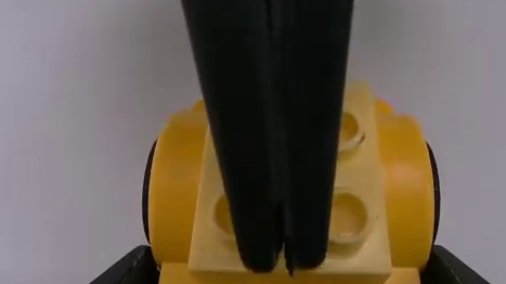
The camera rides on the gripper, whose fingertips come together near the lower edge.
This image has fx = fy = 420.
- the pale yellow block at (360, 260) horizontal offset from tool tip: 0.012 m right
